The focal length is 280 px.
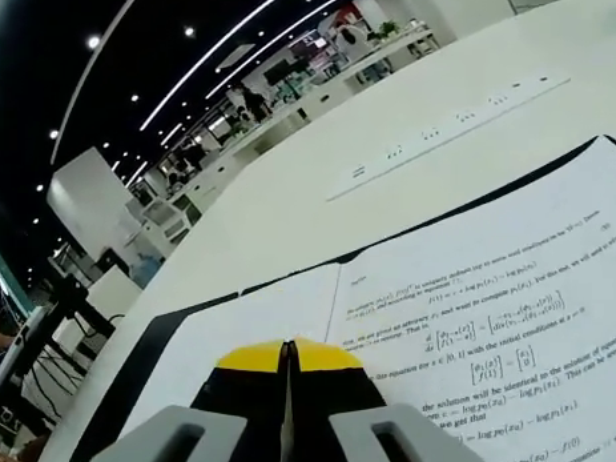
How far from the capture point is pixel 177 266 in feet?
1.566

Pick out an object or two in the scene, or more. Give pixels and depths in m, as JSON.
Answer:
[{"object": "printed page", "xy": [511, 322], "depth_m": 0.079}]

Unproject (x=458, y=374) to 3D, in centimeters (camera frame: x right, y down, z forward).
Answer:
(5.4, 5.0, 7.9)

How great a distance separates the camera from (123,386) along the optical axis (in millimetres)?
227

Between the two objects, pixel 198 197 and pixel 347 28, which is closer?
pixel 198 197

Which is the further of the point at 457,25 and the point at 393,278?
the point at 457,25

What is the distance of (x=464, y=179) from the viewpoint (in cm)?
17.5

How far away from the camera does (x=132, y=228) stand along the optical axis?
3.542 meters

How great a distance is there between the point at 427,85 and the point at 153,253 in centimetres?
402.8

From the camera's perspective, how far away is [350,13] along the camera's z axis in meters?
5.229

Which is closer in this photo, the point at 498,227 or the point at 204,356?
the point at 498,227

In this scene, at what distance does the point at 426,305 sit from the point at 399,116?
335 millimetres

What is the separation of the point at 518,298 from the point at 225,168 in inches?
100.48

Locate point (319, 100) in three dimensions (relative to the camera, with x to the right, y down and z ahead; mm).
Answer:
(106, -994, 1991)

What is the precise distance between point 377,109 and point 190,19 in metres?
4.331

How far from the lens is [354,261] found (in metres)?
0.172

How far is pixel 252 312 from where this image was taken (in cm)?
20.2

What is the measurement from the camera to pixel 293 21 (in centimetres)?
501.6
